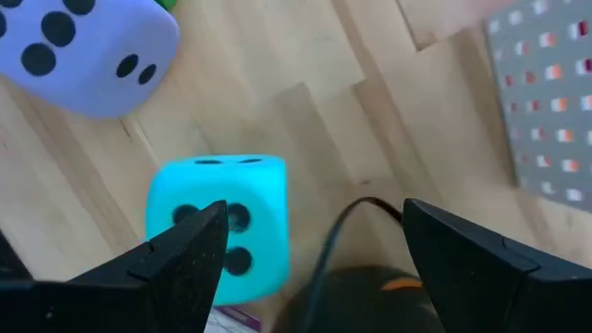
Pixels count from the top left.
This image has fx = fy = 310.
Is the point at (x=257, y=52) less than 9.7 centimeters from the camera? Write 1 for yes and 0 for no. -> 0
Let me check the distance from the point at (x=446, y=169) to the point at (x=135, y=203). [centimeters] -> 25.1 centimeters
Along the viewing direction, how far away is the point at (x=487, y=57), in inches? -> 9.1 inches
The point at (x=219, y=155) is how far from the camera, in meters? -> 0.240 meters
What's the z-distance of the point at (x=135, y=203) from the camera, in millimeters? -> 245 millimeters
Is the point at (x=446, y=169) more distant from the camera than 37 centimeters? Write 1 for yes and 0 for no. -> 0
